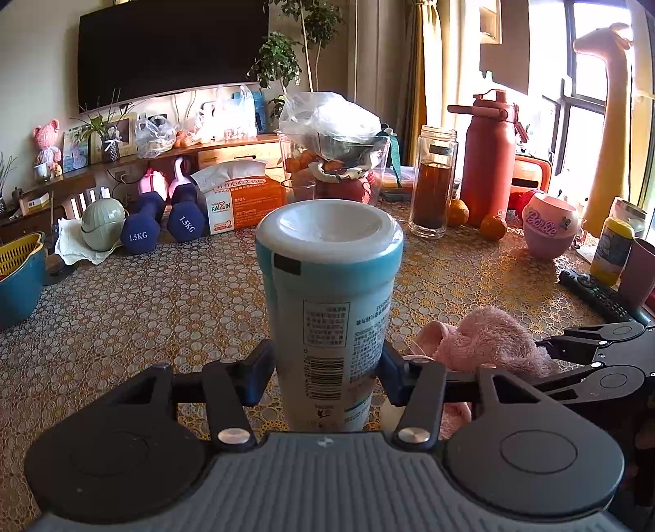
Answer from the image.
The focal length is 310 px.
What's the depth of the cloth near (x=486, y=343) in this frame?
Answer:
About 190 millimeters.
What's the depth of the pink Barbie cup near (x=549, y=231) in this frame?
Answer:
About 375 millimeters.
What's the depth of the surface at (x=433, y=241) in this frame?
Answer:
About 470 millimeters.
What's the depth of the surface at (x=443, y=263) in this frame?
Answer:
About 407 millimeters.
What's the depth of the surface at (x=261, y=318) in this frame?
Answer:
About 304 millimeters.
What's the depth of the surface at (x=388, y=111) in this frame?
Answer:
About 1532 millimeters.
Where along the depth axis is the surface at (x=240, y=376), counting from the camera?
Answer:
About 95 millimeters.
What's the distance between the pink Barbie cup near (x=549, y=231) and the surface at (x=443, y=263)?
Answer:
About 189 millimeters.
